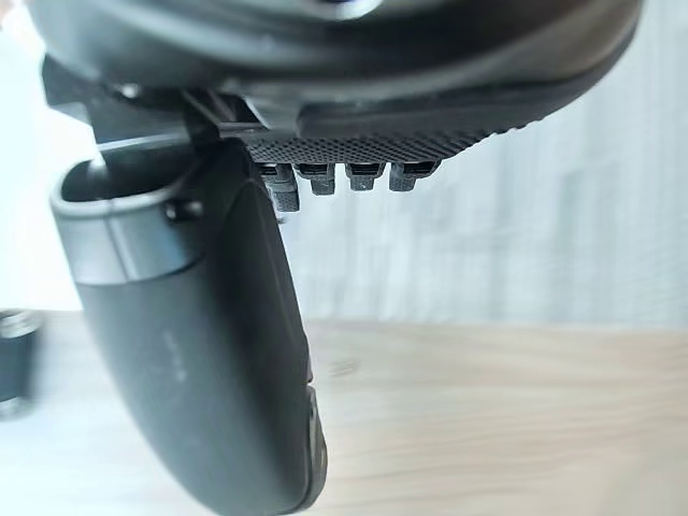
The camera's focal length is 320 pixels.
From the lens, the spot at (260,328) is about 6.1 cm away.
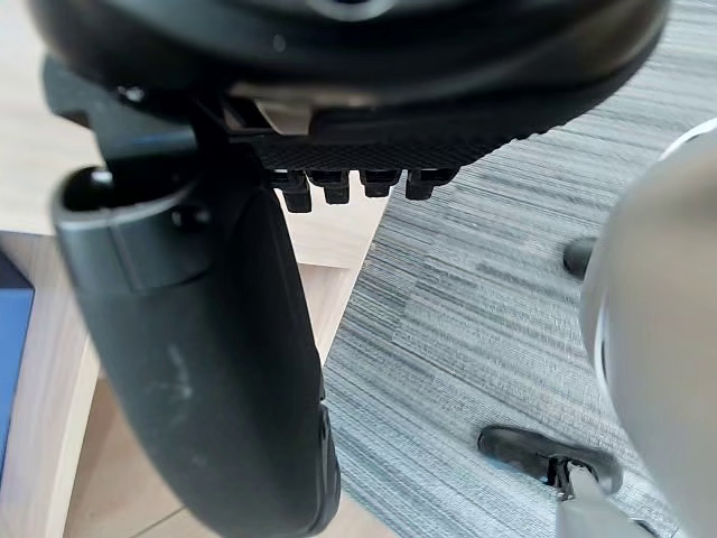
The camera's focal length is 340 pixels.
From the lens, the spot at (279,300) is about 6.4 cm away.
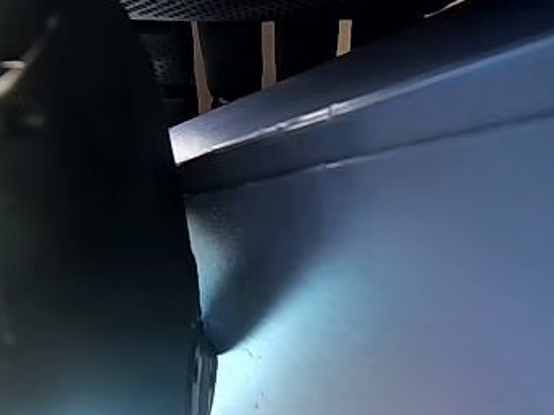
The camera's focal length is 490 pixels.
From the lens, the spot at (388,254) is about 6.1 cm away.
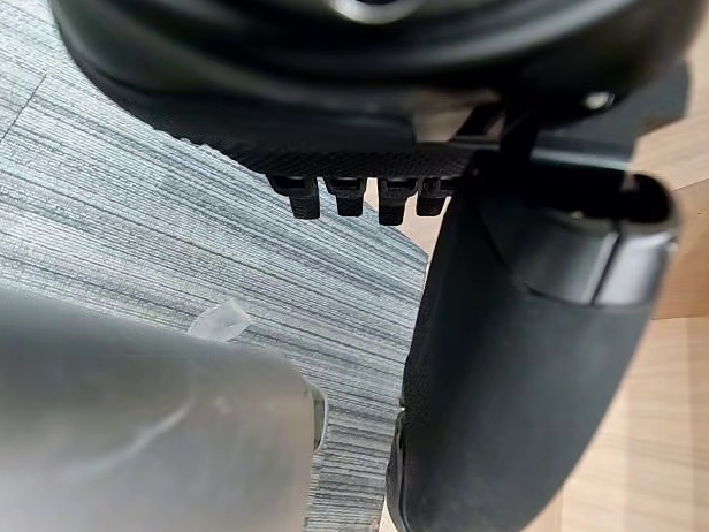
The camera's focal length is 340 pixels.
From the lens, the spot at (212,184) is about 50.8 cm away.
